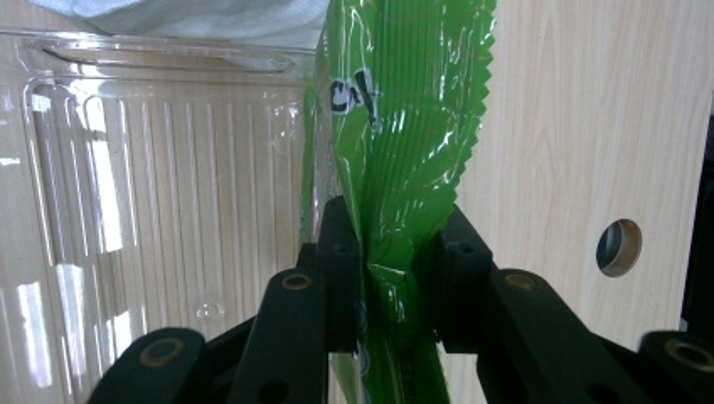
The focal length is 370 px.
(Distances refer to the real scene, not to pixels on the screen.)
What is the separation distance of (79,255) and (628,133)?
0.372 metres

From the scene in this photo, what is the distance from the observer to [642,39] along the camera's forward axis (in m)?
0.268

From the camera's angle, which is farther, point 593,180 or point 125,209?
point 593,180

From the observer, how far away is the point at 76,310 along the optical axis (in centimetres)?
19.1

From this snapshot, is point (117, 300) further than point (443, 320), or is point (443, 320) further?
point (117, 300)

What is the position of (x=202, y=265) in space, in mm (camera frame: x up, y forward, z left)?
(-36, 206, 86)

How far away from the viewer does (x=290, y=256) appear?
21.9cm

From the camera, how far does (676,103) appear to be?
0.944ft

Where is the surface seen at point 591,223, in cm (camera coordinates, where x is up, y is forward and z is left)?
(-1.7, 28.2, -18.3)

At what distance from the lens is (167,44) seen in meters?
0.183

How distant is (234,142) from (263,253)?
66 mm

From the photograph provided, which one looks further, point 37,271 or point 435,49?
point 37,271

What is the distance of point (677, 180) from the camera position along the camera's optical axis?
0.302 m

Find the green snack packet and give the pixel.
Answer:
(396,169)

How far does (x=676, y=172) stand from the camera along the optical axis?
30.0 cm

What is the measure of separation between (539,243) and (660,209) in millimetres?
124

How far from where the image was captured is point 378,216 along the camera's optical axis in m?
0.073
